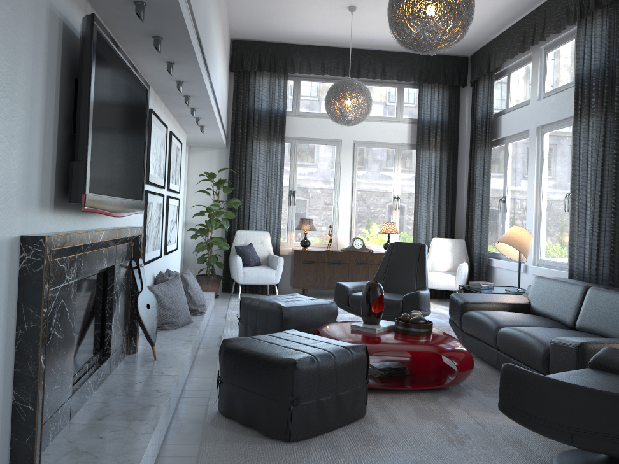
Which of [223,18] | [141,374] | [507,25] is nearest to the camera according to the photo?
[141,374]

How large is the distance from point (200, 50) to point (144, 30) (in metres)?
0.66

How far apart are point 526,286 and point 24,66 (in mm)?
5539

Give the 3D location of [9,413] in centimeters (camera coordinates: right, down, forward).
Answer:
(-93, 56, 178)

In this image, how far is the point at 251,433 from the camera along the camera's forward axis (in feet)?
8.73

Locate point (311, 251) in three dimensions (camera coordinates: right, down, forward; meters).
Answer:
(0.02, 0.24, 7.05)

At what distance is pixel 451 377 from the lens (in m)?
3.62

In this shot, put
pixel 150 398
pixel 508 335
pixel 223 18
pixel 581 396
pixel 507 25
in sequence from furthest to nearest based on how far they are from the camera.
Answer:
pixel 507 25 → pixel 223 18 → pixel 508 335 → pixel 150 398 → pixel 581 396

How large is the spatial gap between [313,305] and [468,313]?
1194 mm

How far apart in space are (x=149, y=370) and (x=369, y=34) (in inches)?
205

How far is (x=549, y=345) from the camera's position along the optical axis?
10.7 ft

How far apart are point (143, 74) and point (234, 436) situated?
228cm

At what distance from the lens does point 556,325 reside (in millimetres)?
3975

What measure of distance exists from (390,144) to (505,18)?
2.17m

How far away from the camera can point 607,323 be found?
3572 millimetres

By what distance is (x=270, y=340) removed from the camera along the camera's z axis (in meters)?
2.93

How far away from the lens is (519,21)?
240 inches

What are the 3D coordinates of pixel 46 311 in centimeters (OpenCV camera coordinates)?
(-85, 26, 183)

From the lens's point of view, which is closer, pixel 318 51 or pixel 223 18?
pixel 223 18

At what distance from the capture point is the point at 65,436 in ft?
7.06

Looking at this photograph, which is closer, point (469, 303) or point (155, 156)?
point (155, 156)

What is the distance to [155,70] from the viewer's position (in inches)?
137

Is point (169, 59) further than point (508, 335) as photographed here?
No
